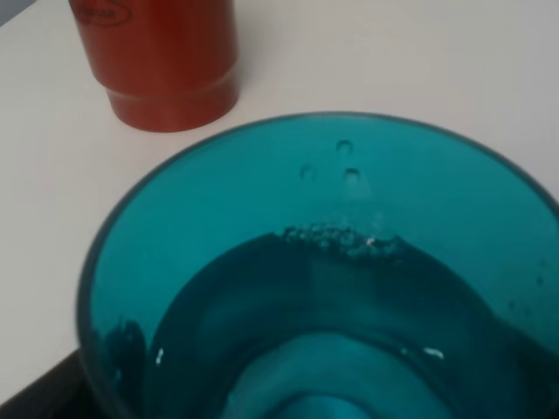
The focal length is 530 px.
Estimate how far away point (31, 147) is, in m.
0.304
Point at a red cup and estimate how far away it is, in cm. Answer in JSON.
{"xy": [162, 56], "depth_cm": 27.3}
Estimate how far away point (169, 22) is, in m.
0.263
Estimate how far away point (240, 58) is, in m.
0.371
